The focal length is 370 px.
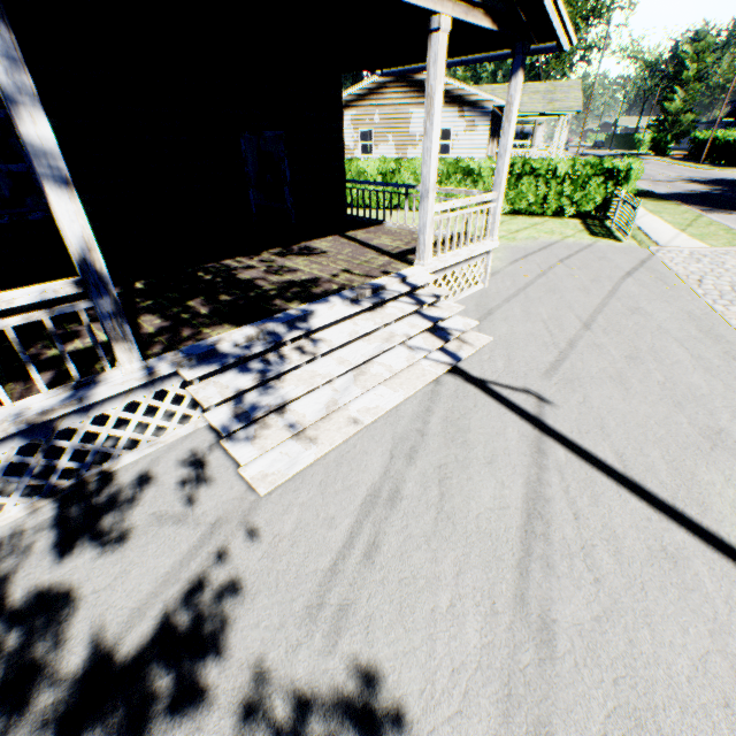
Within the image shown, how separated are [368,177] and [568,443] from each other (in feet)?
54.9

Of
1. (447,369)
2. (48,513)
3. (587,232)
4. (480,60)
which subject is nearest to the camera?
(48,513)

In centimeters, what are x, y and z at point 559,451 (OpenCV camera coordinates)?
(222, 97, 426)

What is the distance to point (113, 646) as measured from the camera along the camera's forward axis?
268cm

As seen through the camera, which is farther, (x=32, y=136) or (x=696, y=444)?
(x=696, y=444)

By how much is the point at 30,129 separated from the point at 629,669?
18.8 feet

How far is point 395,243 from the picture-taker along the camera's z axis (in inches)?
339

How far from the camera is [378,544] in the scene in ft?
10.9

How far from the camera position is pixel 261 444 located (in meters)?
3.88

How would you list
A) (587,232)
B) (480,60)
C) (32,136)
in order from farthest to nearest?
1. (587,232)
2. (480,60)
3. (32,136)

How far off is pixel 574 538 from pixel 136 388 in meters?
4.64

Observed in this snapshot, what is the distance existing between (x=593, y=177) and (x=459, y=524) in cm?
1653

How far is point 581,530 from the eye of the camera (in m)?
3.41

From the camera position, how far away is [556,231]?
45.4ft

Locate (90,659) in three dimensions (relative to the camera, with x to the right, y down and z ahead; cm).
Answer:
(-197, 207, 262)

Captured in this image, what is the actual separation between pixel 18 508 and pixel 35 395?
1.11m

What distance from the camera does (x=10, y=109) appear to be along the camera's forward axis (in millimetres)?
2617

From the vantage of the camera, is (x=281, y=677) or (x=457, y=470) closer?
(x=281, y=677)

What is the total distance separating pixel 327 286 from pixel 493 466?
151 inches

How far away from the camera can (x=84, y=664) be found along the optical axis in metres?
2.59

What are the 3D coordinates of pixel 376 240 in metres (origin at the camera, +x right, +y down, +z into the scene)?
(0.21, -3.05, 8.84)

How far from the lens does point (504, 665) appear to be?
255 centimetres

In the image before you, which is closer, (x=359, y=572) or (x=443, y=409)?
(x=359, y=572)
